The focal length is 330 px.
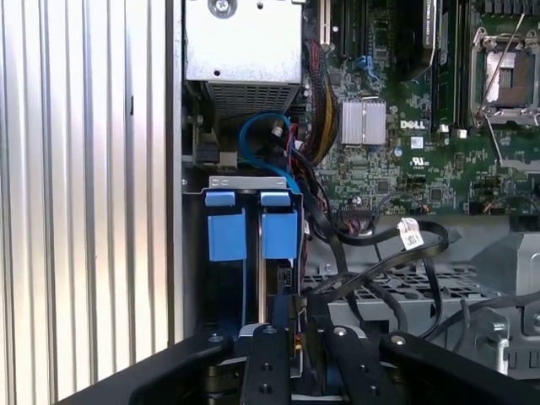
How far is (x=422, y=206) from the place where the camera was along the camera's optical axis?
1.062 feet

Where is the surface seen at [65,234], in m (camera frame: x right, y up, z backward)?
(-0.206, -0.028, -0.332)

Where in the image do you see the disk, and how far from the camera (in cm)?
[279, 235], 19.2 cm

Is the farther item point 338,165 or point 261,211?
point 338,165

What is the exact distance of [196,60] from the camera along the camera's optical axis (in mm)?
174

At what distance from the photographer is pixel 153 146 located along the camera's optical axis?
336 millimetres

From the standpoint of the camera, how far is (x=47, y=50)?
0.321 m

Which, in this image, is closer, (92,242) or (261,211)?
(261,211)

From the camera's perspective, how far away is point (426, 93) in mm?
333

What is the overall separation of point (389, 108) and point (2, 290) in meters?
0.426

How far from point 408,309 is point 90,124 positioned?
13.28 inches

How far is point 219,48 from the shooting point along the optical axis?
17.5 centimetres

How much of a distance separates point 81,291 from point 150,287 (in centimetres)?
6.9

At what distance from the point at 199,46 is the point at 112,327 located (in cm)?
29.5

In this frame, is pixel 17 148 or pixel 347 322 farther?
pixel 17 148

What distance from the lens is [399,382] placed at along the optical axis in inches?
3.88

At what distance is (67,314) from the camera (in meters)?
0.336

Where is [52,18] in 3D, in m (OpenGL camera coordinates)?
(-0.212, 0.183, -0.320)
